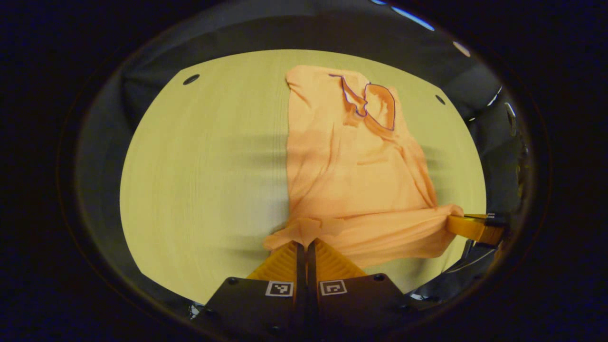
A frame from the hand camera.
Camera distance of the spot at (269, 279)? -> 7.5cm
